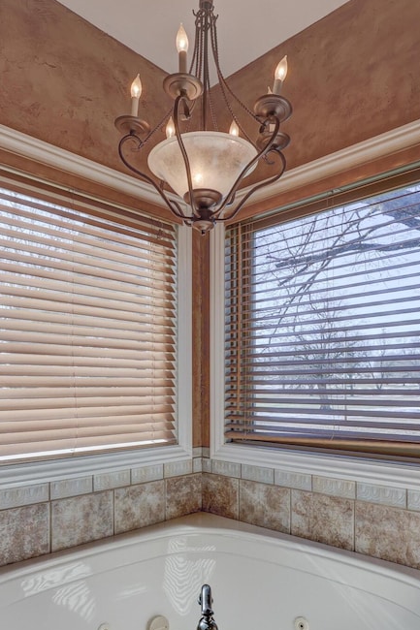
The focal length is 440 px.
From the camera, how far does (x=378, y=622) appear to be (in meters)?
1.38

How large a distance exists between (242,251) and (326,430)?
98 cm

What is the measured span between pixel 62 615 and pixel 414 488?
1344mm

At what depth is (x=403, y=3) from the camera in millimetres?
1794

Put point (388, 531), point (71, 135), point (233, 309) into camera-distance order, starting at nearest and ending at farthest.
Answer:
point (388, 531)
point (71, 135)
point (233, 309)

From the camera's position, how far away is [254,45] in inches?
87.7

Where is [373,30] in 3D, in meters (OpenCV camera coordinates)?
(0.63, -1.08, 1.87)

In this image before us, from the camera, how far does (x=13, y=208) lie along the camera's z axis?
1678mm

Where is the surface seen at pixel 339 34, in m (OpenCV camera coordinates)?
(0.53, -1.14, 1.99)

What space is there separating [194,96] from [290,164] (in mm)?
955

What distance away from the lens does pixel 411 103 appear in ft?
5.60

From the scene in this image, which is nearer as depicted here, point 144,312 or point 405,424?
point 405,424

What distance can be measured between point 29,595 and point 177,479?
85 centimetres

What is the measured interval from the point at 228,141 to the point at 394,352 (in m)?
0.96

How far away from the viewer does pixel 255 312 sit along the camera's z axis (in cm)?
216

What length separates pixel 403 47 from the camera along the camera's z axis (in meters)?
1.76

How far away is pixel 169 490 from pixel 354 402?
977 mm

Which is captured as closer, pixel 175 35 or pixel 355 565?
pixel 355 565

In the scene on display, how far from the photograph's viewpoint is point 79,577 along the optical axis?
60.3 inches

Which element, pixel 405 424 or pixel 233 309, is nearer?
pixel 405 424

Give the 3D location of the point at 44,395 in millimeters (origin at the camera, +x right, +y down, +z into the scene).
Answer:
(-649, 323, 1673)

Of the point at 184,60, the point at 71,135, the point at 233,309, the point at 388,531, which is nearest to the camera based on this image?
the point at 184,60

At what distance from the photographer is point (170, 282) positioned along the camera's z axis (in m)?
2.27
